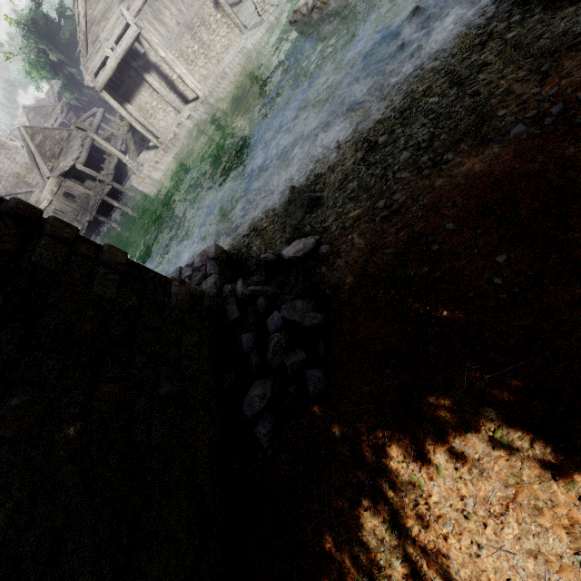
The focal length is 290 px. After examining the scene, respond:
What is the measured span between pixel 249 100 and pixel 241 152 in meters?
4.95

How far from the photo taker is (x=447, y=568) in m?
2.77

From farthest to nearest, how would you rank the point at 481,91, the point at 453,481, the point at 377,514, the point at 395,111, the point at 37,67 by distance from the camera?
the point at 37,67, the point at 395,111, the point at 481,91, the point at 377,514, the point at 453,481

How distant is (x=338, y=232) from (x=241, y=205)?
7.13 meters

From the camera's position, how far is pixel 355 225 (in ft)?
19.6

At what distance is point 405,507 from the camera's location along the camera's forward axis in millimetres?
3127

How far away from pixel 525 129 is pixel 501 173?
2.76ft

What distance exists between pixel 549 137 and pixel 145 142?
3276cm

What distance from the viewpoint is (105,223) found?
90.5 ft

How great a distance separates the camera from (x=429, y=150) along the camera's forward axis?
558cm

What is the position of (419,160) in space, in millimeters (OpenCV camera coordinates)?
(2508, -2526, 5633)

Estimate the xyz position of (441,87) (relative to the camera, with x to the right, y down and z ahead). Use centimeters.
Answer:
(341, -458, 655)

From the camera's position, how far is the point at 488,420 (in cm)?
298

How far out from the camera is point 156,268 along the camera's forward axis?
16719 millimetres

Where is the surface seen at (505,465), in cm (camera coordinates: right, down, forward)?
(206, 167, 278)

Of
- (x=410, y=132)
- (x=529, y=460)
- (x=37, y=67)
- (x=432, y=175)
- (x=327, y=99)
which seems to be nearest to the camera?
(x=529, y=460)

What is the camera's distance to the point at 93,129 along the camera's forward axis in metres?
27.9

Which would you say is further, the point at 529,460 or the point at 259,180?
the point at 259,180

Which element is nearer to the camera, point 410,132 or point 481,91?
point 481,91

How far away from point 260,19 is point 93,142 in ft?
59.4

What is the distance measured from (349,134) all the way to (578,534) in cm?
915

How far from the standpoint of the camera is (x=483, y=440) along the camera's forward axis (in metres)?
2.95

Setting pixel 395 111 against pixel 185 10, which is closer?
pixel 395 111
